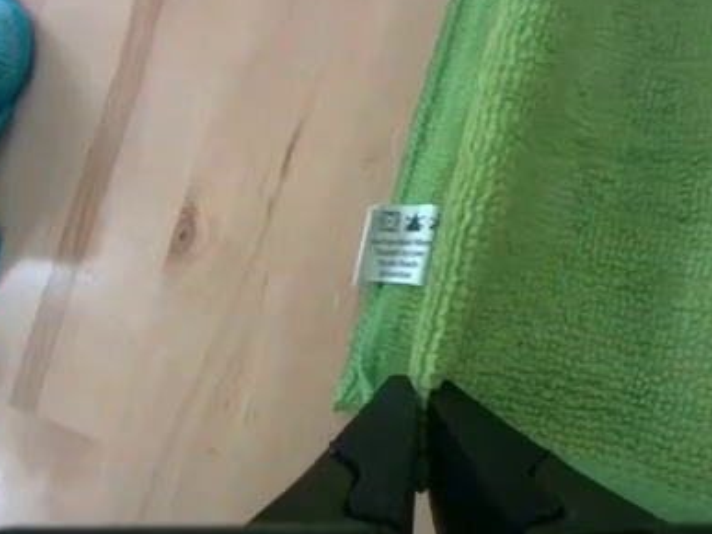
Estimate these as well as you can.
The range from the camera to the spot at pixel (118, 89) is 0.206 metres.
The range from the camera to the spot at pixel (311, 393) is 0.158 metres.
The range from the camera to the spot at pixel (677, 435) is 0.116 metres.
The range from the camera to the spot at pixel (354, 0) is 0.181 metres.
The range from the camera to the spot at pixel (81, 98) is 0.211 metres.
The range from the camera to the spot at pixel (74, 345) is 0.189 metres.
